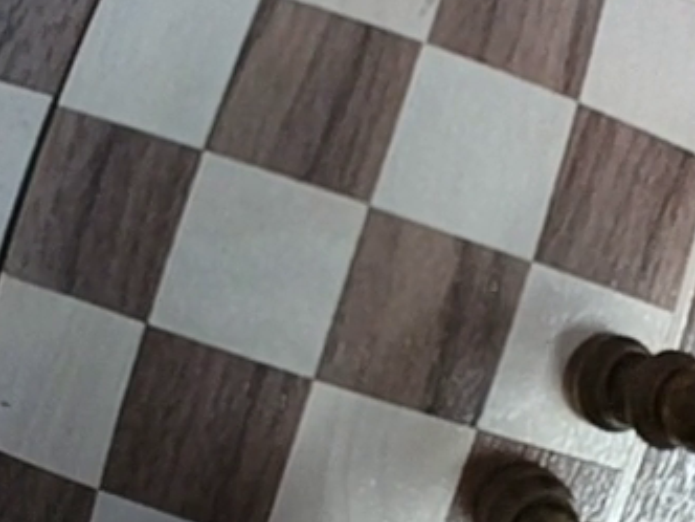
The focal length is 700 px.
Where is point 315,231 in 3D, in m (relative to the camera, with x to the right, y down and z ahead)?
(-0.005, -0.005, 0.117)

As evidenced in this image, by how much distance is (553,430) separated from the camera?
11.9cm

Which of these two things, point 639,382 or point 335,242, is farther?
point 335,242

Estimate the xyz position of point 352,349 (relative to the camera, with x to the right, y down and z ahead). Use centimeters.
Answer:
(0.1, 1.5, 11.7)

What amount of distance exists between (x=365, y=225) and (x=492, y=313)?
0.087 ft

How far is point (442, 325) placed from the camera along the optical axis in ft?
0.387

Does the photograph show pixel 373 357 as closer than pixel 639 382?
No

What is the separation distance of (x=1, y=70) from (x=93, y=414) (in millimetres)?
64

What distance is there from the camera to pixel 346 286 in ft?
0.385

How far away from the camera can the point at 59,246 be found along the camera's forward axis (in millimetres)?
115

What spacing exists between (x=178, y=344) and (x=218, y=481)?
0.079ft

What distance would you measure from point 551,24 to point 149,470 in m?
0.107

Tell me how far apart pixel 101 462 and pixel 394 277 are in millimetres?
60

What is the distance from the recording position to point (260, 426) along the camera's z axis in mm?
116

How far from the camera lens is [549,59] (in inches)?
4.75

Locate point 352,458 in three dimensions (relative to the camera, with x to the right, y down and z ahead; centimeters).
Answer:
(0.1, 3.3, 11.6)

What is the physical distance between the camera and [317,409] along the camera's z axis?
4.58 inches

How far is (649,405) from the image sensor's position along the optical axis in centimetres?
9.2

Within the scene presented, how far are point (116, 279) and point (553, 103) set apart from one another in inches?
3.24

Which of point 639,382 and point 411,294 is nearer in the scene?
point 639,382

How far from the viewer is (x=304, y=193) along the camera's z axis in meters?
0.117
